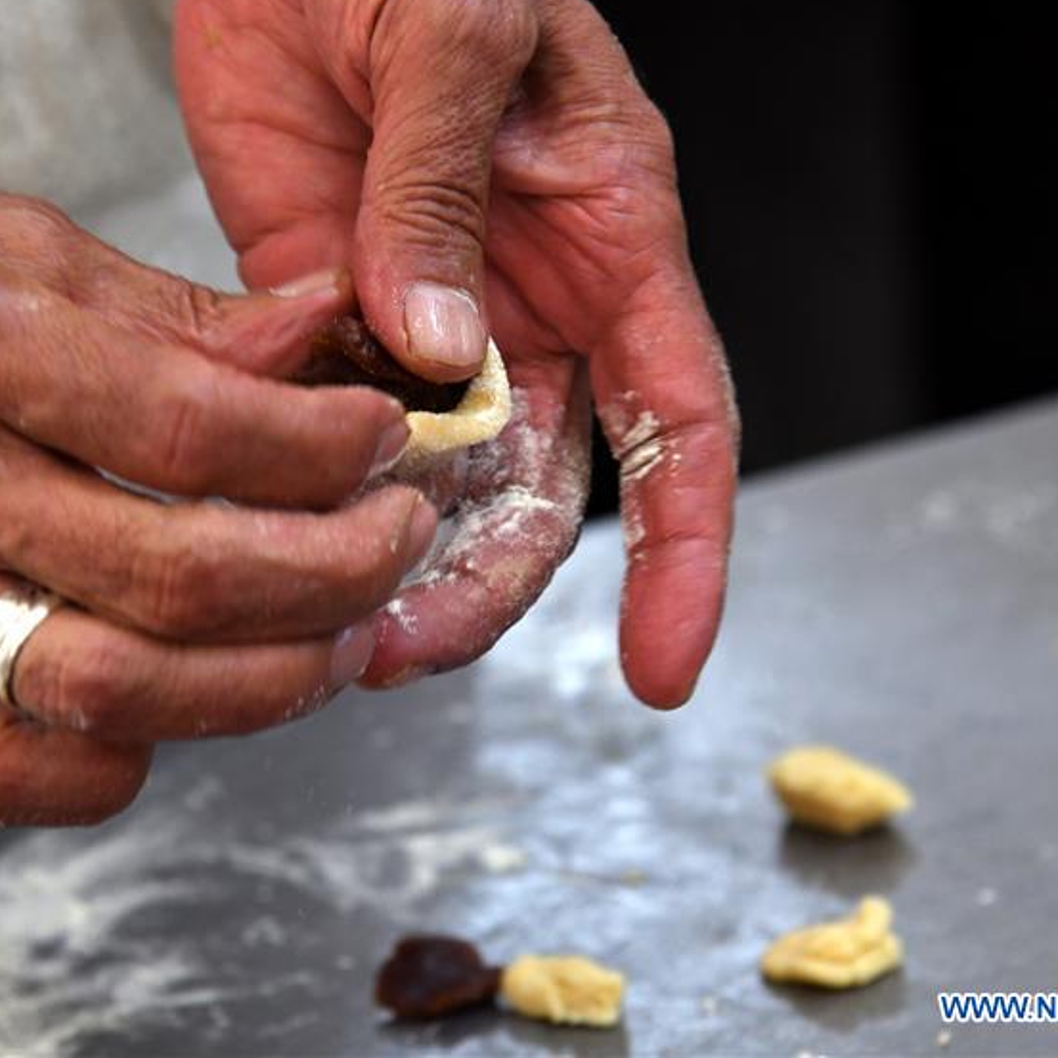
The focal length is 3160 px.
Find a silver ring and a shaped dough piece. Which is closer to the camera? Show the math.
Silver ring: pixel (6, 638), depth ~ 50.6 cm
Shaped dough piece: pixel (835, 791), depth ~ 67.5 cm
Depths: 50.6 < 67.5
Closer to the camera: silver ring
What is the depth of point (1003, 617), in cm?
78.1
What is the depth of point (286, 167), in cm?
64.6
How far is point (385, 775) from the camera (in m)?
0.732
